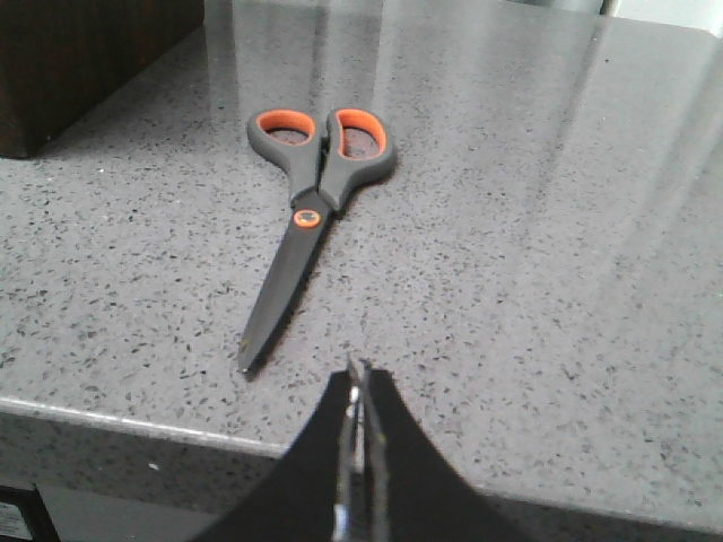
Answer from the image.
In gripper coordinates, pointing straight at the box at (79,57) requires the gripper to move up.
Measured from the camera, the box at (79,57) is 263 millimetres away.
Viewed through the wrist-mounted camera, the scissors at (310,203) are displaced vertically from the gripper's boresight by 14 millimetres up.
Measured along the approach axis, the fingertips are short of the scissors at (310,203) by 118 millimetres.
